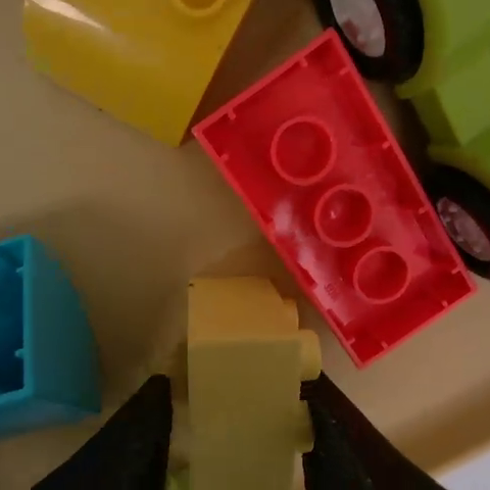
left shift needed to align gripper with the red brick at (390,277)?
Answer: no
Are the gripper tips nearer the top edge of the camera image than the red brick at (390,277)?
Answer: no
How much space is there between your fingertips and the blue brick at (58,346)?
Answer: ~4.2 cm
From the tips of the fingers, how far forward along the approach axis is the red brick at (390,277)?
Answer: ~0.7 cm
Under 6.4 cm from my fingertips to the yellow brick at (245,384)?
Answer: yes
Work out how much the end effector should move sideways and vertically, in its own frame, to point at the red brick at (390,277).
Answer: right: 3.4 cm / up: 2.8 cm
